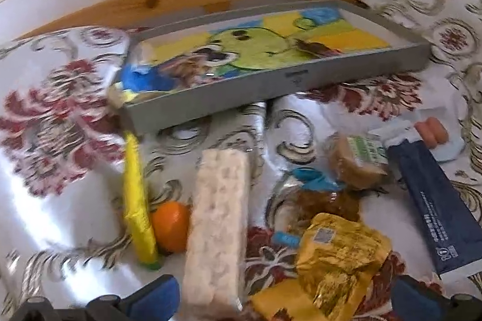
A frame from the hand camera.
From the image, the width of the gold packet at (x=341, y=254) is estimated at 0.055 metres.
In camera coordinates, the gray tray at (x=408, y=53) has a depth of 0.339 metres.
